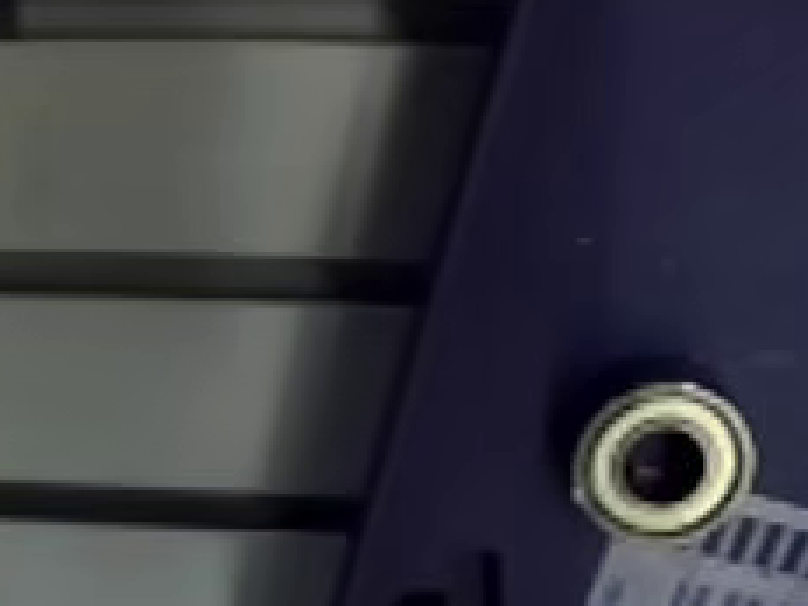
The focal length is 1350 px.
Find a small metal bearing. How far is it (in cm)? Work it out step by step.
Pixel: (666, 464)
Edges: (575, 462), (753, 462)
Apparent span = 753 − 575 = 178 px
Physical span ≈ 3.4 cm
Distance from the camera = focal length × physical span / apparent span = 1350 × 3.4 / 178 = 25.8 cm
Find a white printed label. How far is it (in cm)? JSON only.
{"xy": [729, 593], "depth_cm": 27.4}
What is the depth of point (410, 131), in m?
0.238
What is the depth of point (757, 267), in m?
0.244
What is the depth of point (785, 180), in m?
0.237
